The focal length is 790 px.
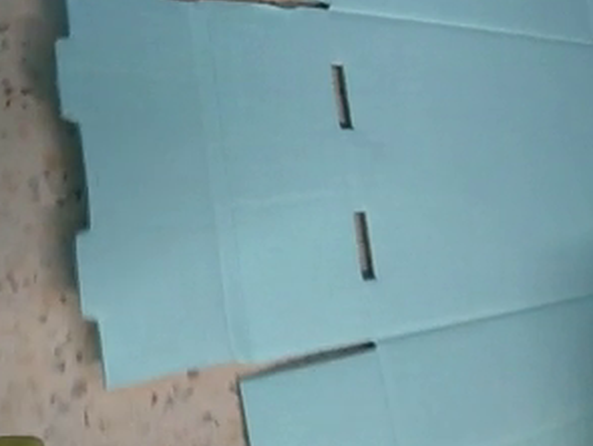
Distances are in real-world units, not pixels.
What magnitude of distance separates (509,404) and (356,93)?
114 mm

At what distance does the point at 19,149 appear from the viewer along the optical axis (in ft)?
0.593

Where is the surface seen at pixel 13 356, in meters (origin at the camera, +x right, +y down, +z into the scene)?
(-0.062, 0.029, 0.174)

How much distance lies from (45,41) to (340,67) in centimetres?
9.2

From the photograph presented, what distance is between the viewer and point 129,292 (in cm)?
19.1

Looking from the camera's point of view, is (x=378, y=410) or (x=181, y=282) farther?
(x=378, y=410)

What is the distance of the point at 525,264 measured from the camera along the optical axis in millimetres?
275

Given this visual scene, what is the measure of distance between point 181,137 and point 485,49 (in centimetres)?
13.1

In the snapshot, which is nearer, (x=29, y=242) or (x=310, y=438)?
(x=29, y=242)

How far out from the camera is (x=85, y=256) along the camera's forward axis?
18.6 cm

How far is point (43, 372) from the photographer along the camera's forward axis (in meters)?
0.177

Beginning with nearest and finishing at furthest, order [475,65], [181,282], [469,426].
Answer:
[181,282] → [469,426] → [475,65]

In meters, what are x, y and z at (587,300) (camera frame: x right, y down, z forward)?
(0.109, 0.029, 0.291)

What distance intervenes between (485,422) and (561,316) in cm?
5.4

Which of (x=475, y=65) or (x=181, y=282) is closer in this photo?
(x=181, y=282)

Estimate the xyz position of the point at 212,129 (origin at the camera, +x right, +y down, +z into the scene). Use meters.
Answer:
(-0.023, -0.025, 0.211)

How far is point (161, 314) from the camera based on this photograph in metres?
0.195

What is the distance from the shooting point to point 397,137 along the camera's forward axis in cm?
25.0

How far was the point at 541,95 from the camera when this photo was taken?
0.295 meters

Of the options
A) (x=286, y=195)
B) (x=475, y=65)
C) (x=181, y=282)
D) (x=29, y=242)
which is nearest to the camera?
(x=29, y=242)

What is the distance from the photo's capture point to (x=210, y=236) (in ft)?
0.676

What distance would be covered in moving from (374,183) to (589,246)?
10.5 centimetres

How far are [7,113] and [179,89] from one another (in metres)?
0.046
